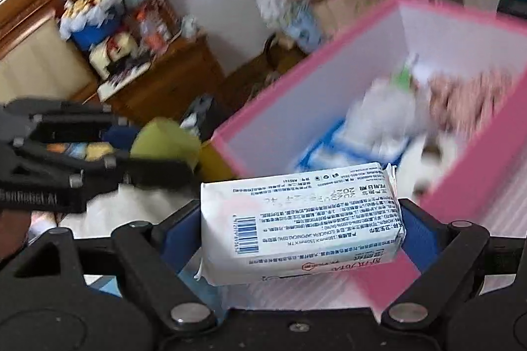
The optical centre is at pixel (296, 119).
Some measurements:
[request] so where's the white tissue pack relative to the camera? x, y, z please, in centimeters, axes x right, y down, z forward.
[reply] (1.4, 3.4, 12.9)
